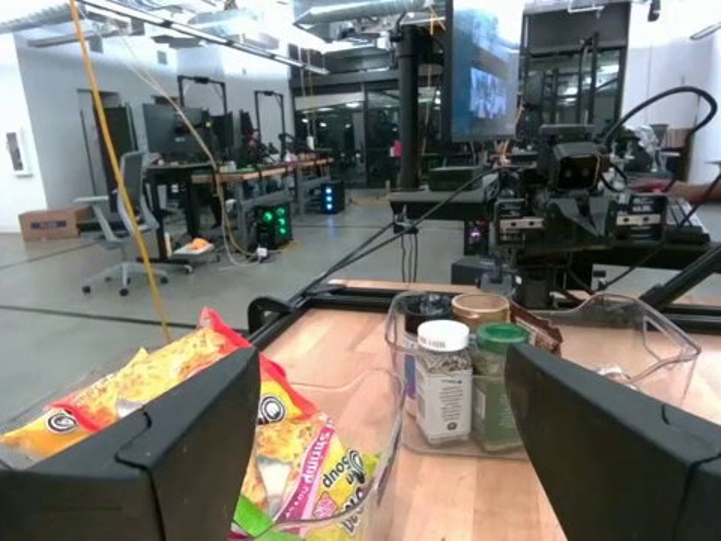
> What's the distance between the point at (616, 54) and the point at (511, 320) in millimeters? Number only.
5199
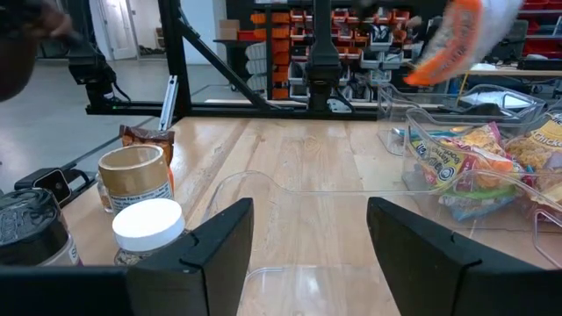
> What's the distance between the point at (100, 70) and the point at (295, 41) in millimeters? Number only.
2007
